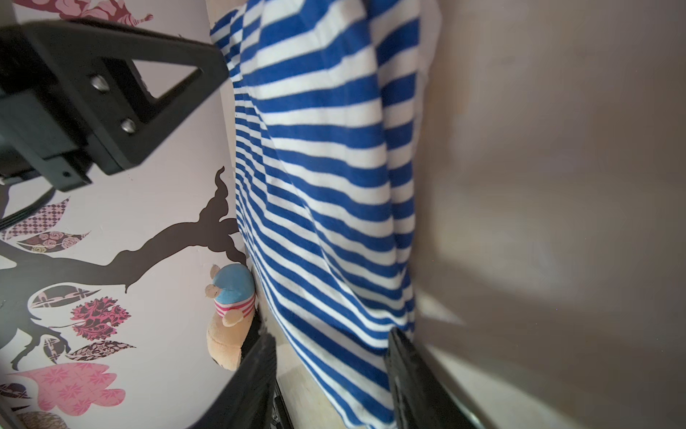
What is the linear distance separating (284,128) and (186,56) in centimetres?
10.3

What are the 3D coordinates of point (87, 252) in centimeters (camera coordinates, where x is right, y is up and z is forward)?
(-44.4, -6.2, 40.8)

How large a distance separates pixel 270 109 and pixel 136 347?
0.65 m

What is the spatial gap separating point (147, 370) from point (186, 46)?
66.0cm

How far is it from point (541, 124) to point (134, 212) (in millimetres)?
561

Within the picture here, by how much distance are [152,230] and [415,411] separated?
53.5cm

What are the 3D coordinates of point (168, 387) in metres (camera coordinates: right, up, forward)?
(-0.411, -0.378, 0.565)

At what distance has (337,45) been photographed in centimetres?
6.1

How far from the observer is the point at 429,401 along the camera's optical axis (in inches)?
2.68

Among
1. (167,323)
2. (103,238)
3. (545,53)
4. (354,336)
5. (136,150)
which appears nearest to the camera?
(545,53)

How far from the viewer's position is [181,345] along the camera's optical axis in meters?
0.55

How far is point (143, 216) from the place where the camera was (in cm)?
43.5

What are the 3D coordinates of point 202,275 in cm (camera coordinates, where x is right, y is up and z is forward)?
(-30.6, -12.4, 52.2)

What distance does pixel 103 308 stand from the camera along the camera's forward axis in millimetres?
446

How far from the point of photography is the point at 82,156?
136mm

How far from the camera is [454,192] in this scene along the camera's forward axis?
64mm

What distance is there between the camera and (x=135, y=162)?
0.472ft

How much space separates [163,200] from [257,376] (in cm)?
48.4

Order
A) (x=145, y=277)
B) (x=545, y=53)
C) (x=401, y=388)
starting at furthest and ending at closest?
(x=145, y=277) → (x=401, y=388) → (x=545, y=53)

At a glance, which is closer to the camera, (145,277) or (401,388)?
(401,388)

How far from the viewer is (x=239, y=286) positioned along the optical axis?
16.74 inches

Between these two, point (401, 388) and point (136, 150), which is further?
point (136, 150)

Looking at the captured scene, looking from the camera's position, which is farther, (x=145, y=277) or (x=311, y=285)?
(x=145, y=277)
